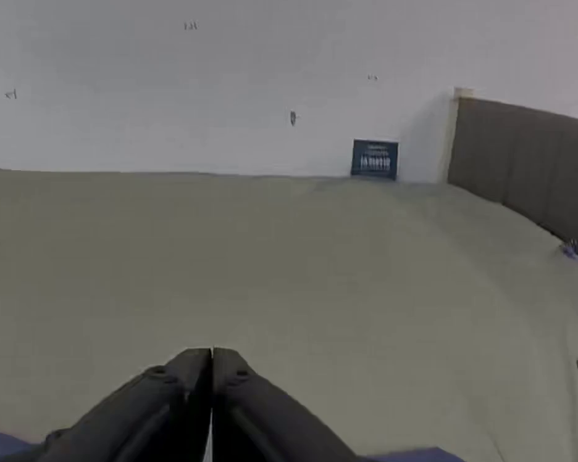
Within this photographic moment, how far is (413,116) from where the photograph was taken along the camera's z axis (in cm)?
120.1

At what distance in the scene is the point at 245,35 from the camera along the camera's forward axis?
3.206 ft

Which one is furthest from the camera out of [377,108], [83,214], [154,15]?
[377,108]

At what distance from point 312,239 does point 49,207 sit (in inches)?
22.99

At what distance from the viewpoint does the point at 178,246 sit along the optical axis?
58.0 centimetres

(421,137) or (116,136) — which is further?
(421,137)

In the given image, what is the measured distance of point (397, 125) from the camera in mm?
1201

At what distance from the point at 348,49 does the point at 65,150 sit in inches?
40.13

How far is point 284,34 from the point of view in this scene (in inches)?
39.44

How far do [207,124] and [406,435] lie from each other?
1.009m

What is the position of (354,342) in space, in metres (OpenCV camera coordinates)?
(0.082, 0.134, 0.416)

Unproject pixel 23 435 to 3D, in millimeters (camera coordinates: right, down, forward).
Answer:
(-215, 189, 212)

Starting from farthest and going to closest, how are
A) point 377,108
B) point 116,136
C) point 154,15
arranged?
point 377,108 → point 116,136 → point 154,15

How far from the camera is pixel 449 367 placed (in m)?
0.386

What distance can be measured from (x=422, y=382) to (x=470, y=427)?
7.8 cm

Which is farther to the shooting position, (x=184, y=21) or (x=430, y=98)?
(x=430, y=98)

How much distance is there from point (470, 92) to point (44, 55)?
1.491m

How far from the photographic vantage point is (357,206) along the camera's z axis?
2.876 feet

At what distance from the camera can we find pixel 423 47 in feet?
3.627

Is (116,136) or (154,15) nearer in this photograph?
(154,15)

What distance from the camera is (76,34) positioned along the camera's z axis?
0.847m

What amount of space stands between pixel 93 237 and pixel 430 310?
1.866ft

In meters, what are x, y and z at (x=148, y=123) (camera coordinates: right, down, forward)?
(-0.442, -0.344, 1.022)
